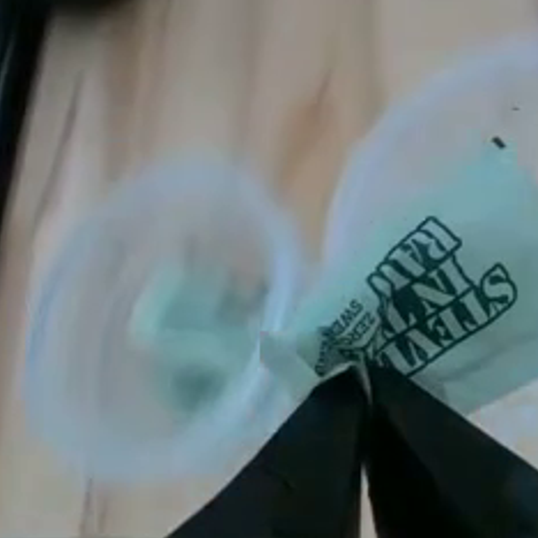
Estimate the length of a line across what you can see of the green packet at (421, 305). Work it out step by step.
Real size ≈ 3.1 cm
Edges: (372, 234), (487, 400)
Size in pixels = sqrt((487 - 372)^2 + (400 - 234)^2) = 202 px
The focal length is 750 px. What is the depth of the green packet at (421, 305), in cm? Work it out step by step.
Depth = focal length * real size / size in pixels = 750 * 3.1 / 202 = 11.5 cm
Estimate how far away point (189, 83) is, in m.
0.394
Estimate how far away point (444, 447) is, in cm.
7.8
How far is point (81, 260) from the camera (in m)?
0.256
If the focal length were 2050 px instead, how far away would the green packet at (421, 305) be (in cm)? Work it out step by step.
Depth = focal length * real size / size in pixels = 2050 * 3.1 / 202 = 31.5 cm
